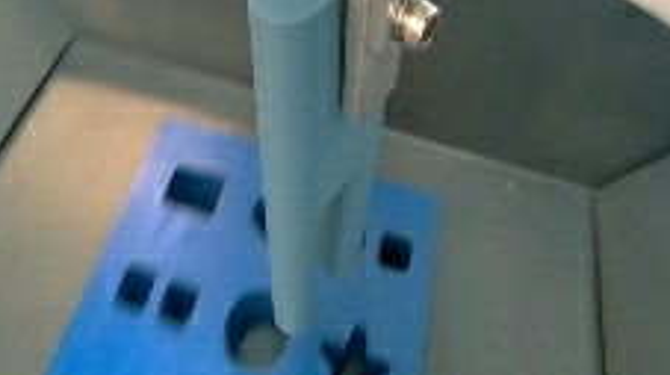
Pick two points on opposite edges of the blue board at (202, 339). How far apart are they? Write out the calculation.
Physical size ≈ 22.7 cm
Endpoints: (73, 326), (419, 361)
Size in the image = √((419 - 73)² + (361 - 326)²) = 348 px
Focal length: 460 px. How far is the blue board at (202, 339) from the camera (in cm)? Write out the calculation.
Distance from the camera = focal length × physical size / size in the image = 460 × 22.7 / 348 = 30.0 cm
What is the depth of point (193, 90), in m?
0.46
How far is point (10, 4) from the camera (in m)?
0.45
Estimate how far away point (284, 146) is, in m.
0.14
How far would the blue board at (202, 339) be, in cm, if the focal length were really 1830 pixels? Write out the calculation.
Distance from the camera = focal length × physical size / size in the image = 1830 × 22.7 / 348 = 119.4 cm
